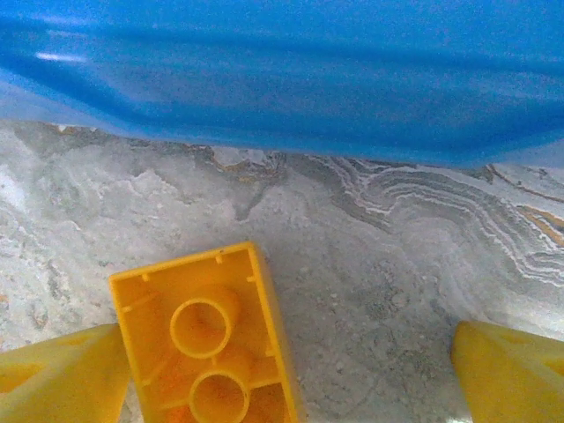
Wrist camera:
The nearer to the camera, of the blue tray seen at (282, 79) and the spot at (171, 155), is the blue tray seen at (282, 79).
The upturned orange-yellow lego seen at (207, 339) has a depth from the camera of eight centimetres.
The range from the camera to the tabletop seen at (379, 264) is nine centimetres.
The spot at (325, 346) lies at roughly nine centimetres from the camera.
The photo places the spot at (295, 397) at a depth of eight centimetres.
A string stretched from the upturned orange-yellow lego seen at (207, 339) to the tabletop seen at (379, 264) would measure five centimetres.
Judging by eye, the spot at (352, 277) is nine centimetres from the camera.
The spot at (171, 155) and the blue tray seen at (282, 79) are six centimetres apart.
